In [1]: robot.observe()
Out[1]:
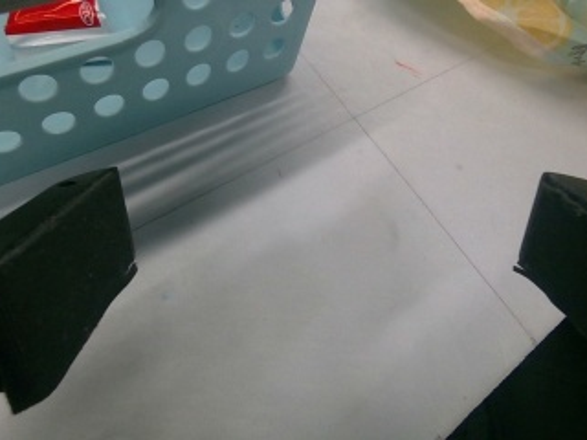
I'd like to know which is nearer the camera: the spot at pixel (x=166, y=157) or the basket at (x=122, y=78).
The basket at (x=122, y=78).
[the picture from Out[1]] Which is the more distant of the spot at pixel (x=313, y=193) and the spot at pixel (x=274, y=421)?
The spot at pixel (x=313, y=193).
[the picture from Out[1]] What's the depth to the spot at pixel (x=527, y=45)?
198 millimeters.
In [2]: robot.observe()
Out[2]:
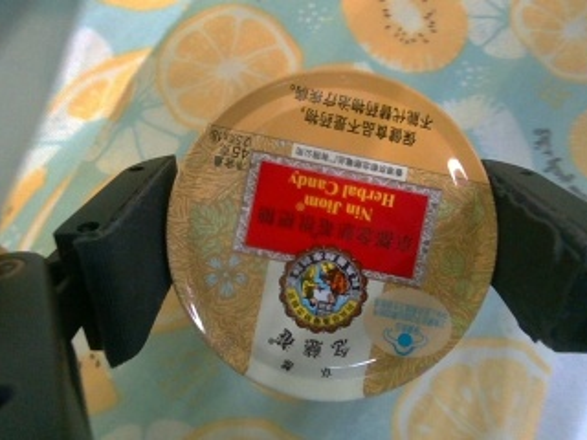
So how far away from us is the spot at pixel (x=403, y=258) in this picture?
76 millimeters.
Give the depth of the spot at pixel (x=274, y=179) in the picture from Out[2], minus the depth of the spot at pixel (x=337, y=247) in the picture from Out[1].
-66 millimeters.
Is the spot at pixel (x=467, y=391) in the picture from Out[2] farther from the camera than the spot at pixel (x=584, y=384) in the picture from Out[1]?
No.
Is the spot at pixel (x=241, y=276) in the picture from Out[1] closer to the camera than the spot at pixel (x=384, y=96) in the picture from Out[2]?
No.
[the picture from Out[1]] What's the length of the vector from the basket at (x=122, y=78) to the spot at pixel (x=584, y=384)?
177 millimeters.
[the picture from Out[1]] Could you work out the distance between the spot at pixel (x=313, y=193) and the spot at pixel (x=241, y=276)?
41 millimeters.
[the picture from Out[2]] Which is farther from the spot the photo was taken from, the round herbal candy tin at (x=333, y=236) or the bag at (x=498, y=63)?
The bag.
